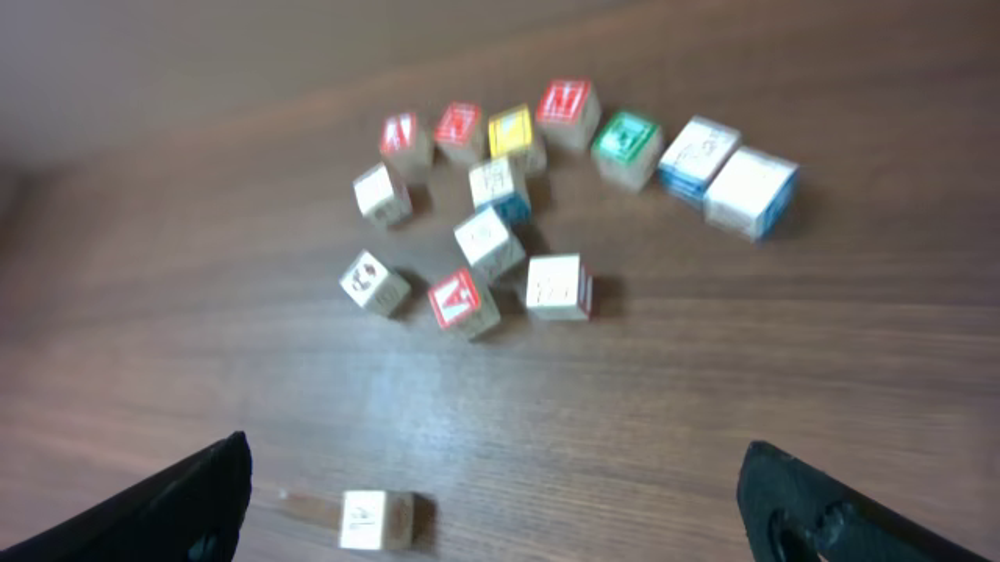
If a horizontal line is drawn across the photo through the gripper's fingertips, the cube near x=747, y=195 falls above it.
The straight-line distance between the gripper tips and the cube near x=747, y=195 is 0.22 m.
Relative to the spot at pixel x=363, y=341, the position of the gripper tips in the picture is lower.
